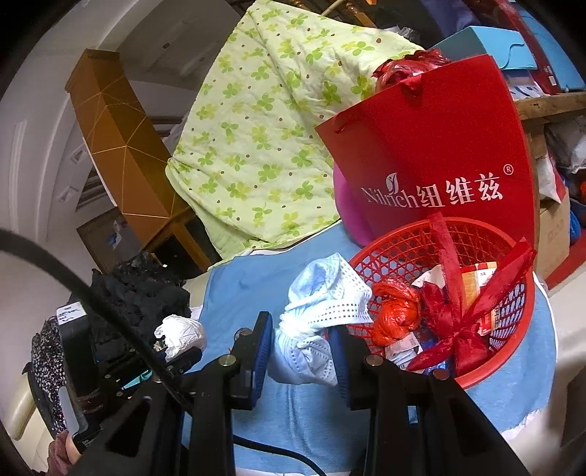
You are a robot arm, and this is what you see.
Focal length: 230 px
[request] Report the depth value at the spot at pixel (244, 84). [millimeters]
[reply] 930 millimeters
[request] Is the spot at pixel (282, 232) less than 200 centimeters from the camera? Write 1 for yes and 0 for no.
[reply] 1
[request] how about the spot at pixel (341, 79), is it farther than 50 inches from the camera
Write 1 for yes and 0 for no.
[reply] 0
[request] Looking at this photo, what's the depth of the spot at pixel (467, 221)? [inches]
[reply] 8.9 inches
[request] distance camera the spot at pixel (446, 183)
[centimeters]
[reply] 22.7 centimeters
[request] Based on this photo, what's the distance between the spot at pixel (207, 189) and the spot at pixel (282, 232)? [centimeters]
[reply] 54.7 centimeters
